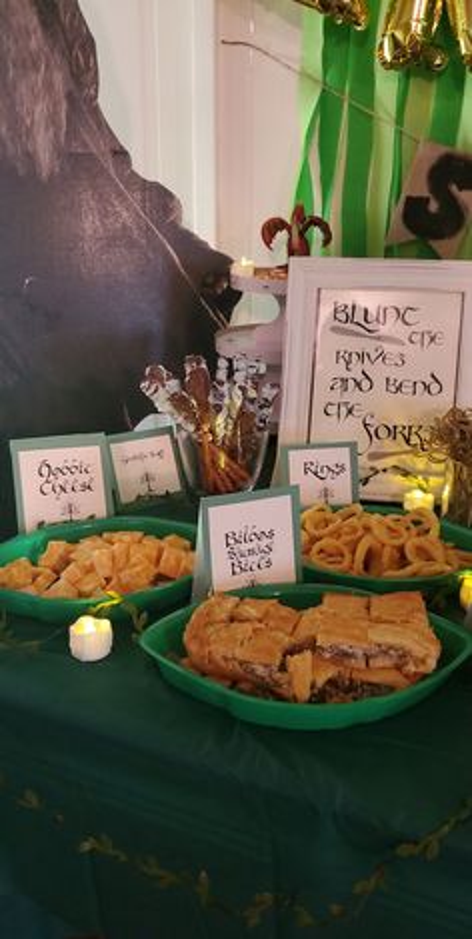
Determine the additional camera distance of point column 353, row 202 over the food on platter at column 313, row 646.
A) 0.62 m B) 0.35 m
A
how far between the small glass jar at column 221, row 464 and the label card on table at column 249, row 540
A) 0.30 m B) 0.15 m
A
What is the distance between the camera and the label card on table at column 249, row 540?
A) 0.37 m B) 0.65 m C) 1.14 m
C
